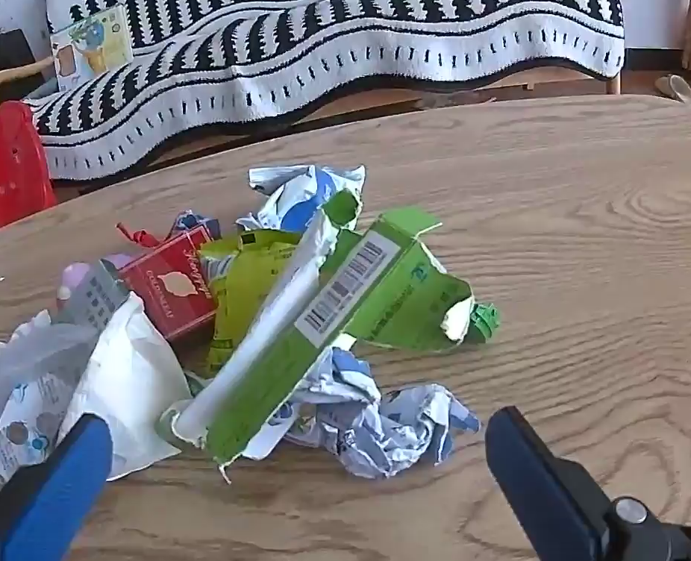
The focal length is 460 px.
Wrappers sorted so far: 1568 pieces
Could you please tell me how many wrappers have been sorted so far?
So far, 1568 pieces have been sorted.
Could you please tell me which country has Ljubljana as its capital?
Ljubljana is the capital of Slovenia.
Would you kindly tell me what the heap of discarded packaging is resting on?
The heap of packaging is on a table with a wood-grain surface.
What is the Euclidean distance between the point at x=683, y=201 and the striped-throw sofa at x=335, y=18? A rough figure will do. Don't use digits.
Eighty centimetres.
Which is closer to the camera if you compare the point at x=683, y=201 and the striped-throw sofa at x=335, y=18?
The point at x=683, y=201.
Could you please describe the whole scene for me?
A pile of crumpled wrappers, torn packaging and small boxes sits on a wooden table, with two dark gripper fingers with blue parts at the bottom edge of the view. Behind the table is a seat covered with a black and white patterned throw.
